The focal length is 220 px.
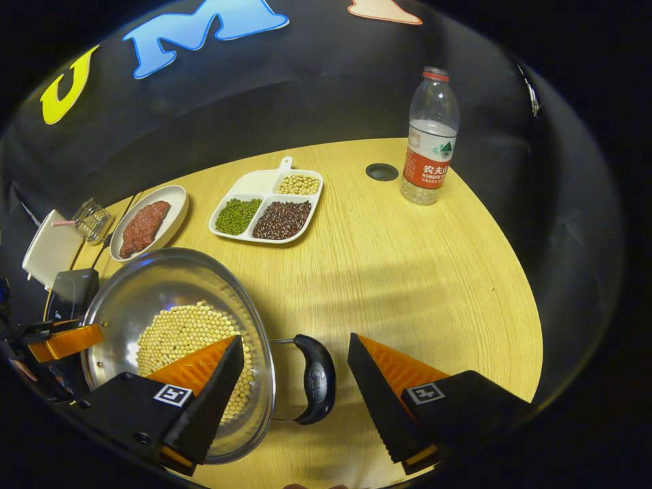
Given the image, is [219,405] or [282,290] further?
[282,290]

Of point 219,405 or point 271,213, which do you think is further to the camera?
point 271,213

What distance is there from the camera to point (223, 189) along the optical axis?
374mm

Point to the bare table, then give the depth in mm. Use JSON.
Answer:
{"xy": [416, 272], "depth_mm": 228}

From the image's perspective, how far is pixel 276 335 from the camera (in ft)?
0.643

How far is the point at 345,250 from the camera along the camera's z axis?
0.255m

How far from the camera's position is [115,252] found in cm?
26.7

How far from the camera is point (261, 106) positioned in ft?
1.110

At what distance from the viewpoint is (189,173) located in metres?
0.437

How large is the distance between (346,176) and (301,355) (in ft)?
1.006

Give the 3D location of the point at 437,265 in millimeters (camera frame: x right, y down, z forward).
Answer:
(131, 27, 230)

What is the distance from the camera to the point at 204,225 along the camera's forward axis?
12.34 inches

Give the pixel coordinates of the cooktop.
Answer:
(73, 288)

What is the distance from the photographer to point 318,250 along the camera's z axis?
258 millimetres

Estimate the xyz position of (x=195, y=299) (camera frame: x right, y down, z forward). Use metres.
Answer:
(-0.149, 0.073, 0.211)

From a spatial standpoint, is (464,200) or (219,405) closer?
(219,405)

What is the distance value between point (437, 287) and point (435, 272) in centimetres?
2.2

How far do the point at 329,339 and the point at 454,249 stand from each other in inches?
7.55

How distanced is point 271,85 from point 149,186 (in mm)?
438

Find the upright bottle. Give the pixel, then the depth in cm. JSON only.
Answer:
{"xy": [430, 139], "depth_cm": 21.6}

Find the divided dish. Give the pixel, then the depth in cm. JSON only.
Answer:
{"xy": [269, 207], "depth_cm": 30.7}
